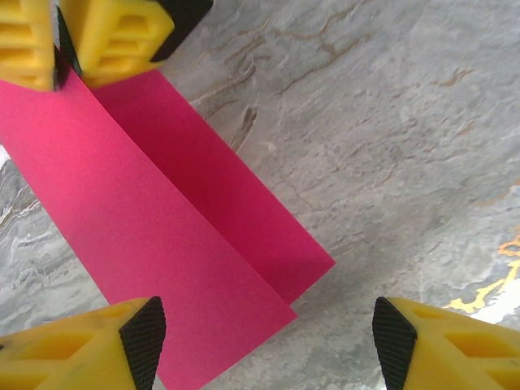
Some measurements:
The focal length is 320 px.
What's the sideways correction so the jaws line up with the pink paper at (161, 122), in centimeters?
Looks like 5.3 centimeters to the left.
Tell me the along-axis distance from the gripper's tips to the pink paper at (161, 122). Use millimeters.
Close to 87 millimeters.
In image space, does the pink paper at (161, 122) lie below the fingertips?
No.
